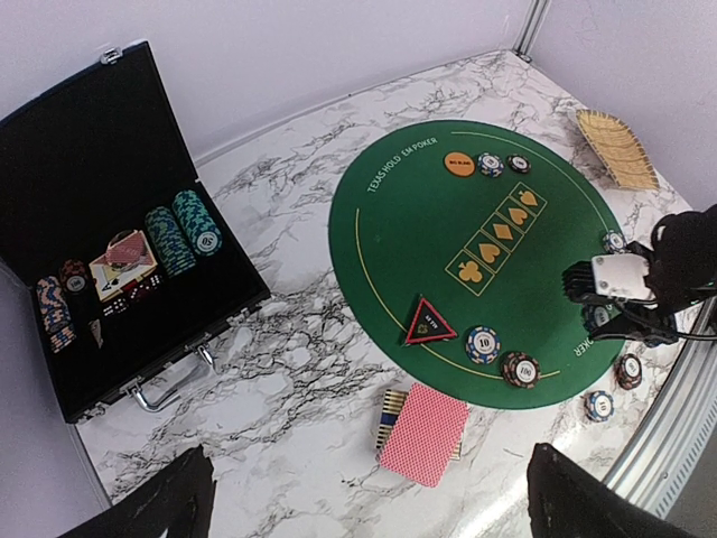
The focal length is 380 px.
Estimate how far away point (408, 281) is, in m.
0.466
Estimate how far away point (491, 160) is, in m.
0.562
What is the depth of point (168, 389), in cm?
37.9
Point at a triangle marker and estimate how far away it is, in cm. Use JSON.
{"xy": [429, 327], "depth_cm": 42.9}
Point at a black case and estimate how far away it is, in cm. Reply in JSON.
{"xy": [93, 151], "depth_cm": 35.0}
